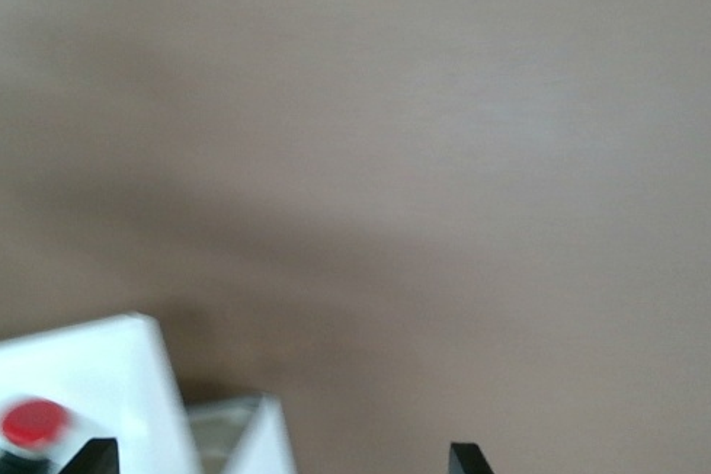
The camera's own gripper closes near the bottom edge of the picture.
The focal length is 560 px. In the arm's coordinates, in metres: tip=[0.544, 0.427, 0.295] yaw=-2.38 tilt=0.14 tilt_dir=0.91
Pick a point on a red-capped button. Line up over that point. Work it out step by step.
Red-capped button: pixel (34, 423)
Where the gripper would land: (358, 276)
Gap right in the picture: about -0.182 m
Gap up in the picture: about -0.062 m
Picture right, in the arm's axes = (cos(yaw), sin(yaw)) = (cos(-2.38), sin(-2.38)) = (-0.724, -0.690)
Picture up, in the arm's axes = (-sin(yaw), cos(yaw)) = (0.690, -0.724)
Move = gap right * picture right + gap up * picture up = -0.182 * (-0.724, -0.690) + (-0.062) * (0.690, -0.724) = (0.089, 0.170) m
Target = tip + move = (0.544, 0.427) + (0.089, 0.170) = (0.633, 0.597) m
Length of the move = sqrt(0.089^2 + 0.170^2) = 0.192 m
Lined up already (within 0.02 m)? 0.192 >= 0.02, so no
